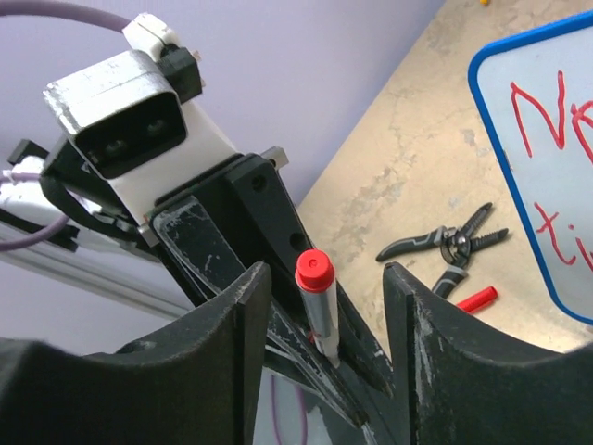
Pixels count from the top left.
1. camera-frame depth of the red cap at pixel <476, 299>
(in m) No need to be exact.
0.36 metres.
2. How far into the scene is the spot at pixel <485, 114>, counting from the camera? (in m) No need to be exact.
0.23 metres.
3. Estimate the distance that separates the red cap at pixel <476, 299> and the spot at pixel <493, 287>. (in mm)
19 millimetres.
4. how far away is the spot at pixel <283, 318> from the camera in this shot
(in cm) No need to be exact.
18 centimetres.
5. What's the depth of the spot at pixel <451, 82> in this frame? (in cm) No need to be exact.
57 centimetres.
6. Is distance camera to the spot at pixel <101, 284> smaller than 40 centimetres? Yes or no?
No.
